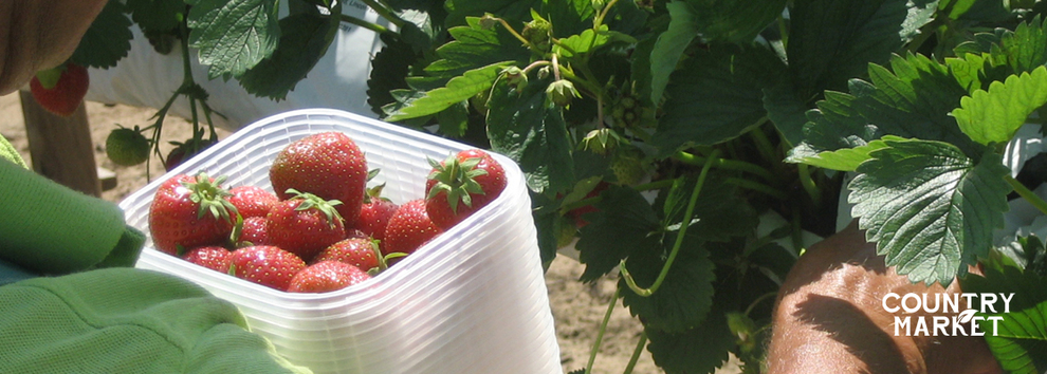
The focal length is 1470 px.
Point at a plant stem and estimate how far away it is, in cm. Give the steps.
Position in the image: (678, 236)
Edges: (638, 294), (718, 150)
Size in the image = √((718 - 638)² + (294 - 150)²) = 165 px
Actual size ≈ 7.3 cm
Distance from the camera = focal length · actual size / size in the image = 1470 · 7.3 / 165 = 65.0 cm
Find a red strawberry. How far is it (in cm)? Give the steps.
Position in the image: (323, 171)
Edges: (276, 156), (366, 184)
Size in the image = √((366 - 276)² + (184 - 156)²) = 94 px
Actual size ≈ 4.0 cm
Distance from the camera = focal length · actual size / size in the image = 1470 · 4.0 / 94 = 62.6 cm
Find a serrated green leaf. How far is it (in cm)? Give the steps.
Position in the image: (929, 206)
Edges: (848, 187), (1003, 221)
Size in the image = √((1003 - 848)² + (221 - 187)²) = 159 px
Actual size ≈ 6.0 cm
Distance from the camera = focal length · actual size / size in the image = 1470 · 6.0 / 159 = 55.5 cm
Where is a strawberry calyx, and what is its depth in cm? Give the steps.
Position in the image: (456, 180)
Edges: (427, 176), (482, 187)
Size in the image = √((482 - 427)² + (187 - 176)²) = 56 px
Actual size ≈ 2.2 cm
Distance from the camera = focal length · actual size / size in the image = 1470 · 2.2 / 56 = 57.8 cm
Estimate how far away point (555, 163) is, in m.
0.623
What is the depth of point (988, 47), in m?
0.577
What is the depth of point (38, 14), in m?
0.468
